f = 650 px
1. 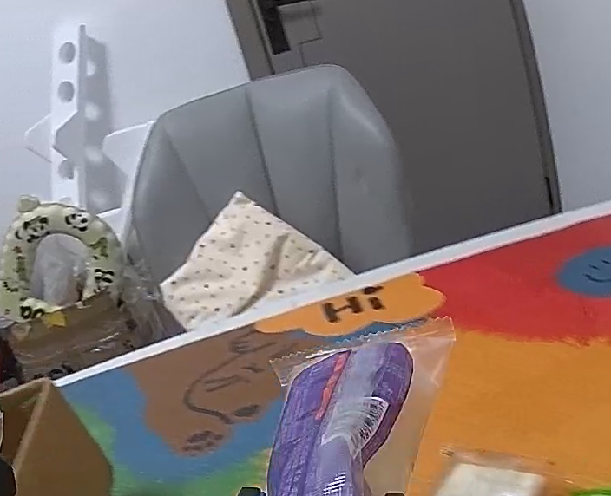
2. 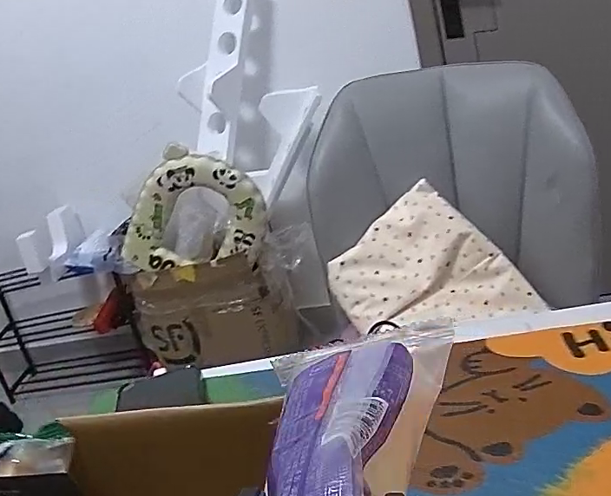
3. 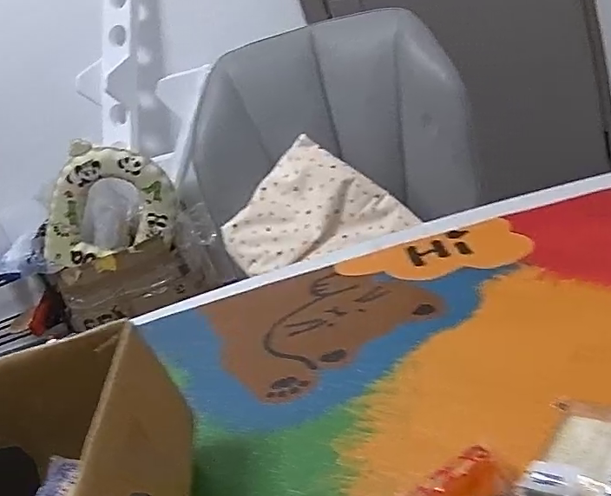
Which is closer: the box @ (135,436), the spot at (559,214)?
The box @ (135,436), it seems.
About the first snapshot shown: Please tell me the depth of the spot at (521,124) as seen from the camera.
I'd say 6.8 ft.
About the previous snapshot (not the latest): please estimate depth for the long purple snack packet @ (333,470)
Roughly 0.4 ft from the viewpoint.
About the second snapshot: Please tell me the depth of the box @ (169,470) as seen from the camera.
I'd say 1.1 ft.
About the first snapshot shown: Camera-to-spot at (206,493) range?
1.3 ft.
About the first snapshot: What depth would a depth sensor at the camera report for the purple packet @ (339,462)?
It's about 0.4 ft away.
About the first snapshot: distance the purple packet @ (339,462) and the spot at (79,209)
It comes to 5.6 ft.
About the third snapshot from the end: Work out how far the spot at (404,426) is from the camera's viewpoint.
I'd estimate 0.5 ft.
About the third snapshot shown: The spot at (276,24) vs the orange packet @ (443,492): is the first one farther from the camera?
yes
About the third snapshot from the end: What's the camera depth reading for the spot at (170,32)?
Roughly 6.2 ft from the viewpoint.
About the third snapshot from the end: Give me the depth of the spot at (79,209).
Close to 5.6 ft.
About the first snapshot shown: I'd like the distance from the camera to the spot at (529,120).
It's roughly 6.8 ft from the lens.
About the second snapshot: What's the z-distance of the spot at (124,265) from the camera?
It's 6.1 ft away.
